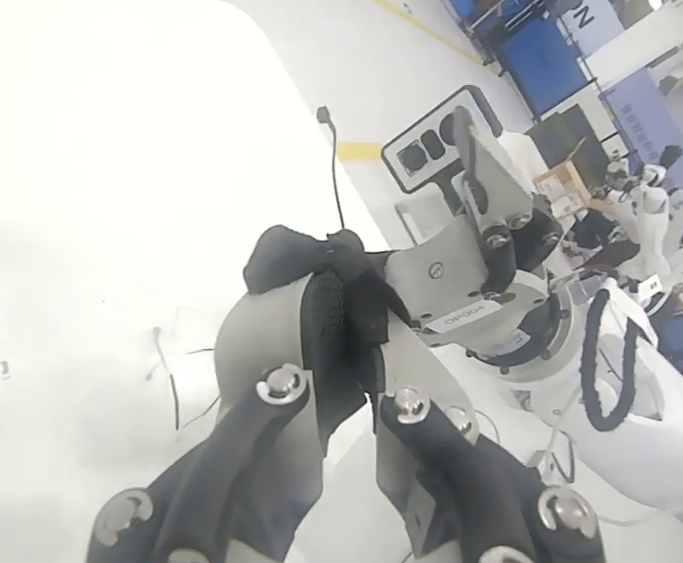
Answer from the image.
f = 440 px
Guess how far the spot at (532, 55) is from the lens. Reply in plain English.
Close to 17.1 feet.

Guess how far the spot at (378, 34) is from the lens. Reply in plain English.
Close to 10.5 feet.

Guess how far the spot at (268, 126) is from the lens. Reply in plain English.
Close to 1.9 feet.

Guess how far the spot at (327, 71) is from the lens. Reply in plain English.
Close to 7.8 feet.

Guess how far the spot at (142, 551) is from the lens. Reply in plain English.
Close to 0.2 feet.

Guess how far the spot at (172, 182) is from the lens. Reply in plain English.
Close to 1.4 feet.

